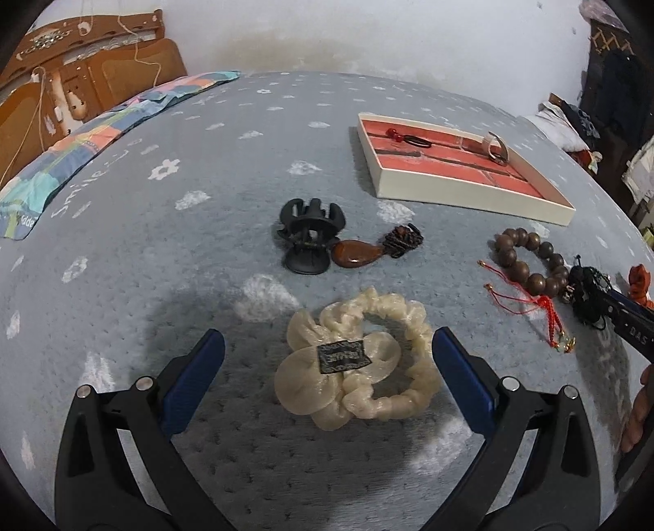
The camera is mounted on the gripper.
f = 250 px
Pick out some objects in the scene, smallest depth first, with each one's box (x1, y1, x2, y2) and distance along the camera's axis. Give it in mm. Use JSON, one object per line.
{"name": "cream fabric scrunchie", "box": [274, 287, 442, 431], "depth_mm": 102}
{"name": "black hair claw clip", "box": [278, 198, 346, 275], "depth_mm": 169}
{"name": "shallow white box", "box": [358, 113, 575, 226], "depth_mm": 245}
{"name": "black hair tie", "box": [403, 135, 432, 148], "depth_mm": 386}

